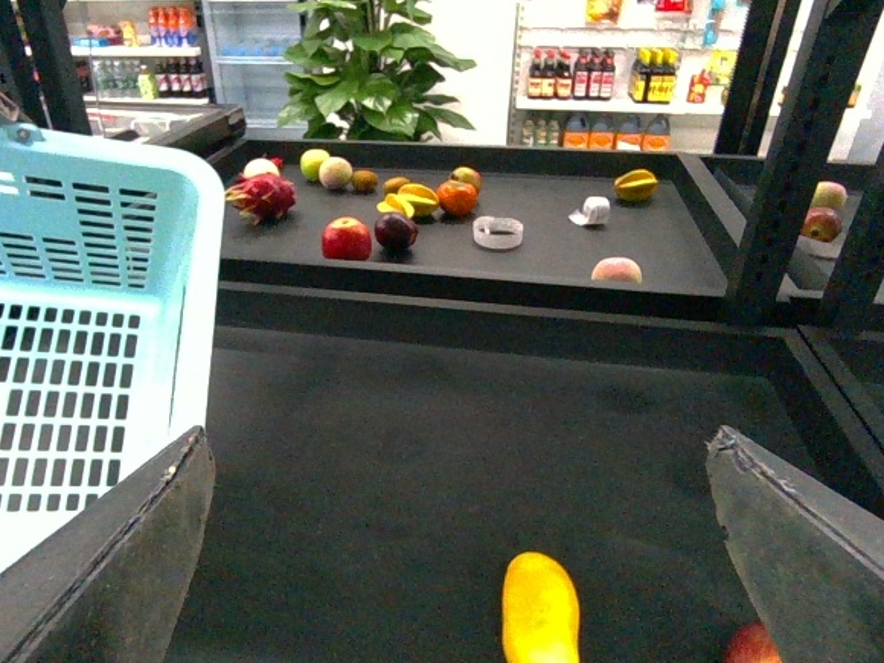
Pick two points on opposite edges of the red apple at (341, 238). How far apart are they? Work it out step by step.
Real size ≈ 8.7 cm
Opposite edges: (322, 238), (371, 238)
Apparent size = 371 - 322 = 49 px
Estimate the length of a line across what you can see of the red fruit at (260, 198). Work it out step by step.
Real size ≈ 8.3 cm
Opposite edges: (257, 177), (264, 218)
Apparent size = √((264 - 257)² + (218 - 177)²) = 42 px
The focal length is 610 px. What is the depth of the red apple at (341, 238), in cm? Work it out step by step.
Depth = focal length · real size / apparent size = 610 · 8.7 / 49 = 108.3 cm
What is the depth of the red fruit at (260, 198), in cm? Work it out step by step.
Depth = focal length · real size / apparent size = 610 · 8.3 / 42 = 120.5 cm
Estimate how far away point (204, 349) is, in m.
0.343
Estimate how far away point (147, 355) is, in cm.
51.5
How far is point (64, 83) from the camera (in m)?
0.884
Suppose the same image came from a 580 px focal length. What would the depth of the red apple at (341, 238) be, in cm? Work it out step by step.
Depth = focal length · real size / apparent size = 580 · 8.7 / 49 = 103.0 cm
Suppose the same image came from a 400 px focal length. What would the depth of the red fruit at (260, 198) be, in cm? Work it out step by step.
Depth = focal length · real size / apparent size = 400 · 8.3 / 42 = 79.0 cm
